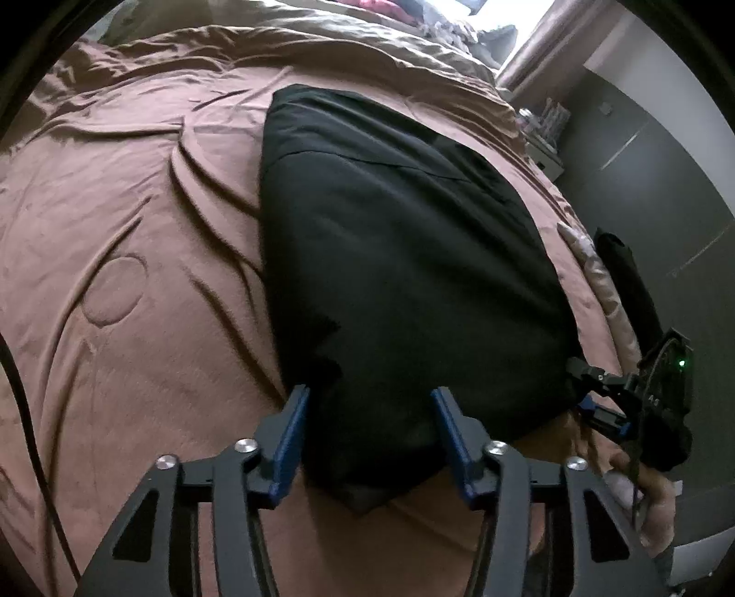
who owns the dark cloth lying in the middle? i can't tell who owns it from the photo.
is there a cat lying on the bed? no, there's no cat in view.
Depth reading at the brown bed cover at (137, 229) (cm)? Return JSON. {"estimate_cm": 14.8}
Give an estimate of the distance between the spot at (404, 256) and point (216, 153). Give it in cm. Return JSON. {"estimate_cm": 21.6}
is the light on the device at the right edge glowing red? no, the light on that device is green, not red.
